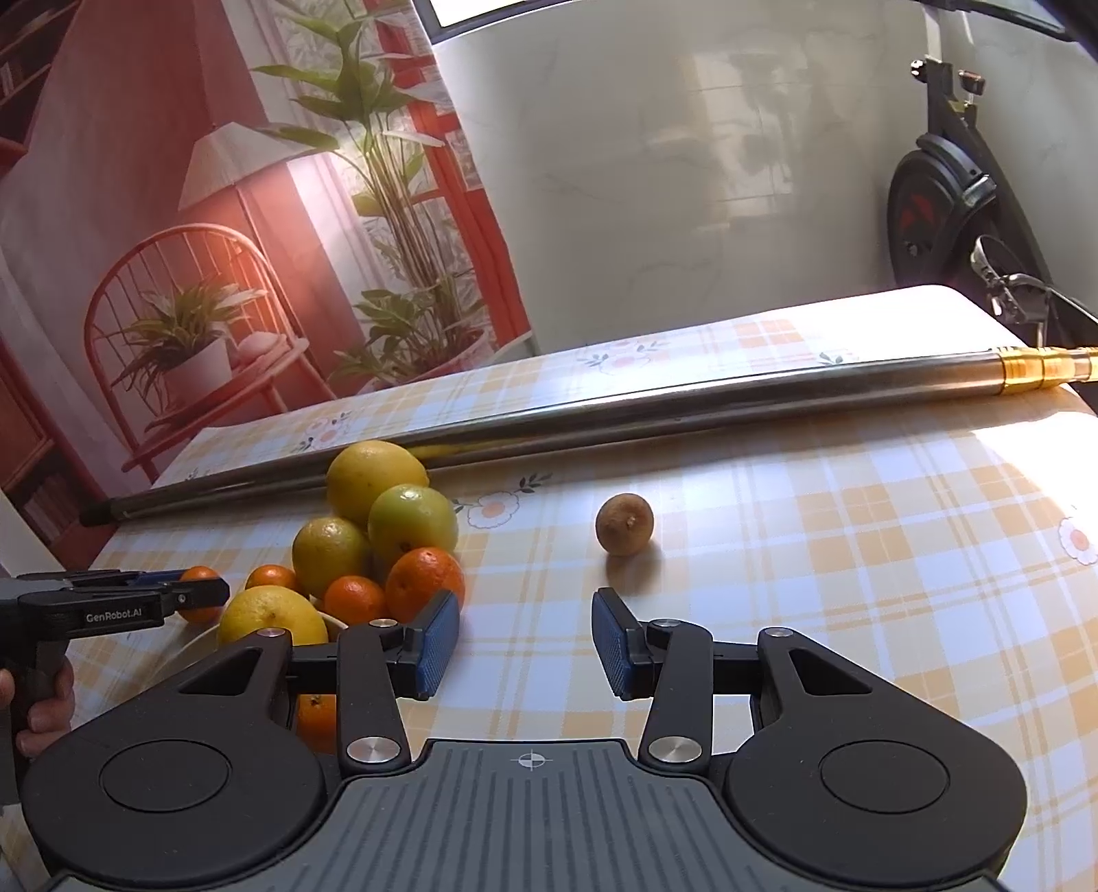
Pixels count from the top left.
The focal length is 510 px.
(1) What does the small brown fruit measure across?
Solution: About 1.0 inches
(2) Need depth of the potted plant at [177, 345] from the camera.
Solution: About 30.6 inches
